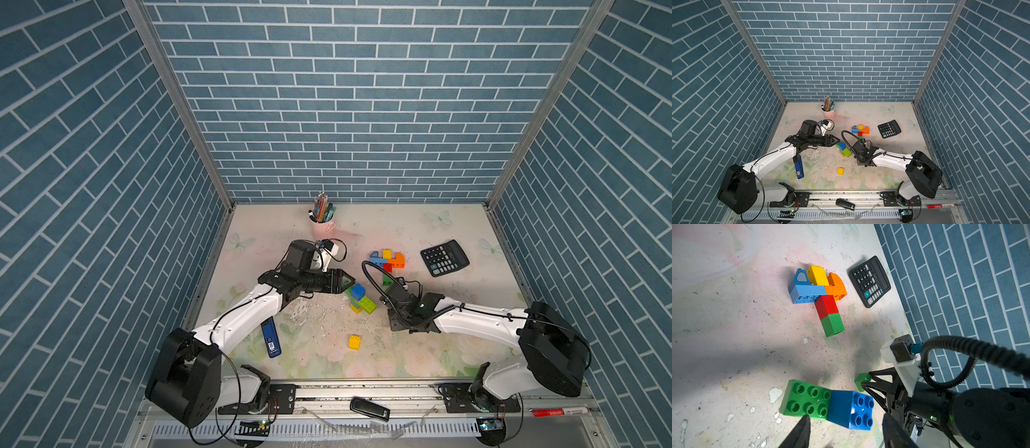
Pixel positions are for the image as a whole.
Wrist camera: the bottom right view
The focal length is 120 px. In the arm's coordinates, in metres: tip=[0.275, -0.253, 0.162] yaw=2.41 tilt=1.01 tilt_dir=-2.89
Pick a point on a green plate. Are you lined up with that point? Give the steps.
Green plate: pixel (806, 399)
Spot straight below the gripper: (814, 407)
Error right in the picture ≈ -0.010 m
Error up in the picture ≈ 0.008 m
Picture right, in the arm's axes = (cos(yaw), sin(yaw)) = (cos(2.41), sin(2.41)) = (-0.744, 0.668)
Picture up, in the arm's axes = (-sin(yaw), cos(yaw)) = (-0.668, -0.744)
Move = error right · picture right + error up · picture up = -0.010 · (-0.744, 0.668) + 0.008 · (-0.668, -0.744) = (0.002, -0.013) m
Target = tip + move = (0.275, -0.253) + (0.002, -0.013) = (0.277, -0.266) m
Length of the move = √(0.002² + (-0.013)²) = 0.013 m
Lined up (within 0.02 m)? 0.013 < 0.02, so yes
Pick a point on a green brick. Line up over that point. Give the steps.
Green brick: pixel (832, 324)
Spot straight below the gripper: (814, 407)
Error right in the picture ≈ 0.061 m
Error up in the picture ≈ 0.133 m
Picture right, in the arm's axes = (cos(yaw), sin(yaw)) = (cos(2.41), sin(2.41)) = (-0.744, 0.668)
Picture up, in the arm's axes = (-sin(yaw), cos(yaw)) = (-0.668, -0.744)
Move = error right · picture right + error up · picture up = 0.061 · (-0.744, 0.668) + 0.133 · (-0.668, -0.744) = (-0.134, -0.058) m
Target = tip + move = (0.275, -0.253) + (-0.134, -0.058) = (0.141, -0.311) m
Length of the move = √((-0.134)² + (-0.058)²) = 0.146 m
Lined up already (within 0.02 m)? 0.146 ≥ 0.02, so no
